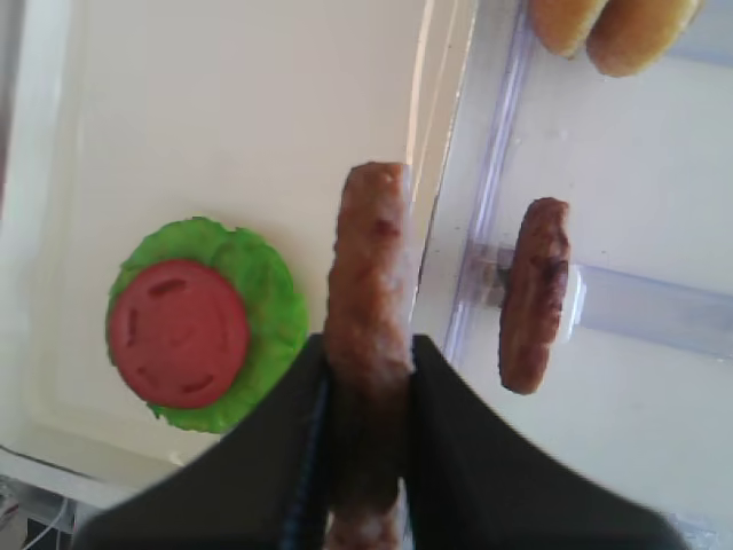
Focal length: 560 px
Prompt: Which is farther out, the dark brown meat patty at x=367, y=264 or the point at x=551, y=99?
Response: Between the point at x=551, y=99 and the dark brown meat patty at x=367, y=264, the one that lies farther from the camera is the point at x=551, y=99.

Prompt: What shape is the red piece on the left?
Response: It is round, like a disc.

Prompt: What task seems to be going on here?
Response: Picking up and moving food pieces

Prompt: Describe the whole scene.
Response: A dark gripper reaches in from the bottom of the view, with a long brown, meat-like piece between its fingers. On the left, a red tomato-like slice sits on a green lettuce-like piece in a pale tray. On the right, another brown piece lies on a clear plastic surface, with tan bun-like pieces near the top corner.

